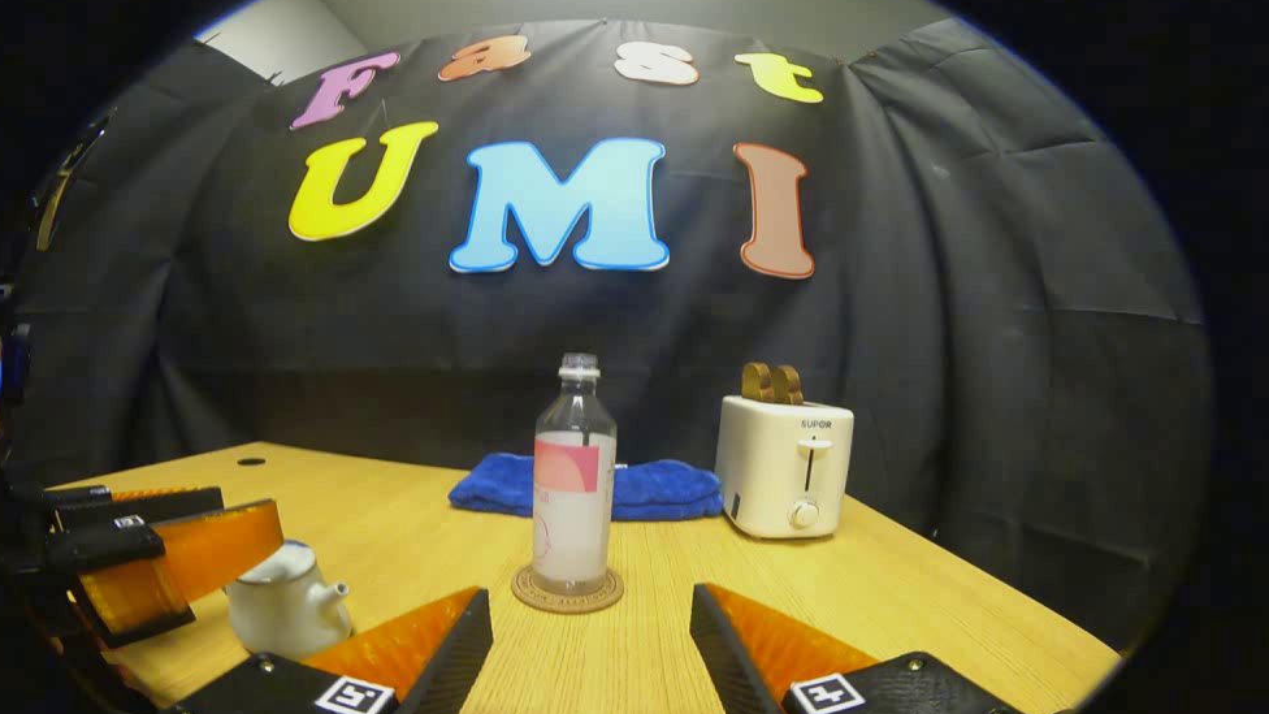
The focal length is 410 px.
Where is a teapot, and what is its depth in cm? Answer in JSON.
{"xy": [289, 618], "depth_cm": 14.7}
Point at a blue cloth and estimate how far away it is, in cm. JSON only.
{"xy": [665, 490], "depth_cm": 49.7}
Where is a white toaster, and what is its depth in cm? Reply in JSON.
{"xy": [785, 442], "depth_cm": 38.1}
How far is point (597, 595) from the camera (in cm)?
28.9
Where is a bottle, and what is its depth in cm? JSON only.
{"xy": [577, 425], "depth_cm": 26.7}
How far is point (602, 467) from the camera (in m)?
0.272
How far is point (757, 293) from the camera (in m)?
0.606
